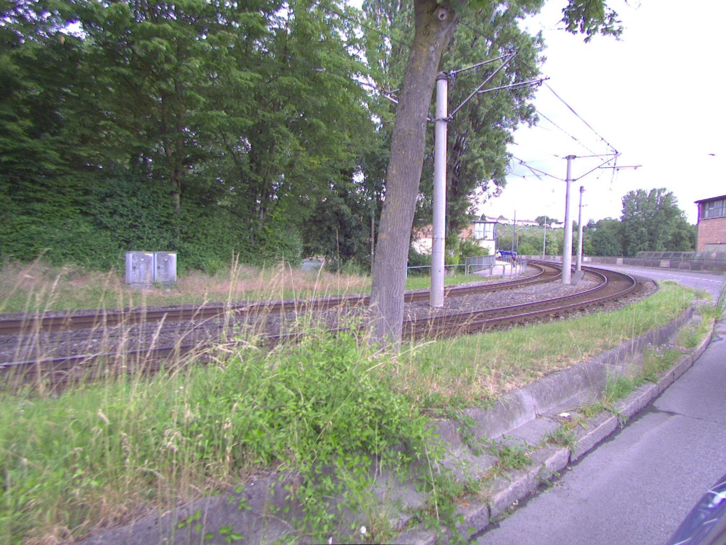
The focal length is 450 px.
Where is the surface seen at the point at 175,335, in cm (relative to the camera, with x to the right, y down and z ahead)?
(-325, 105, 779)

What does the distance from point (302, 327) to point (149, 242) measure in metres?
9.85

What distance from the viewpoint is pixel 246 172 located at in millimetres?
17699

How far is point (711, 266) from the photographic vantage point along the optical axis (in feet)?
138

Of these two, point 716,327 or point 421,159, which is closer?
point 421,159

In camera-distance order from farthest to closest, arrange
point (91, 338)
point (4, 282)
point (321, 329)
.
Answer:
point (4, 282), point (321, 329), point (91, 338)

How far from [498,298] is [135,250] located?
40.0 feet

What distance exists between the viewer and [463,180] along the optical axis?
2822 cm

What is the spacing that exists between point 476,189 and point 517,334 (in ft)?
80.1

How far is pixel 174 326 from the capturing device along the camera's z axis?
8.45m

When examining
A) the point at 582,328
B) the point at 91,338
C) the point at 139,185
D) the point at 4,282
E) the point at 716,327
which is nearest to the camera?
the point at 91,338

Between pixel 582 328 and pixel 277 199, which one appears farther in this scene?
pixel 277 199

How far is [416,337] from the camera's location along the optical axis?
811cm

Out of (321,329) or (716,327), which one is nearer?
(321,329)

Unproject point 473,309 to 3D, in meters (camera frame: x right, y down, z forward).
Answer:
(2.95, 0.96, 11.99)

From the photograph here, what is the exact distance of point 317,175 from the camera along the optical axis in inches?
783

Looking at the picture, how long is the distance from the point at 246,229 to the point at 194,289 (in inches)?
213

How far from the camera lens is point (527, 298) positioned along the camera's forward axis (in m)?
16.6

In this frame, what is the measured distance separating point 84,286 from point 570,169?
22.4m

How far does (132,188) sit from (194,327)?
9648 millimetres

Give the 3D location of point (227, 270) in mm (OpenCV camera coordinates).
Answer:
(-5396, -98, 17838)

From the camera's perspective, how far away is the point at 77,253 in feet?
48.5

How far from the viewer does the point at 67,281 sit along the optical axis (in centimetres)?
1375
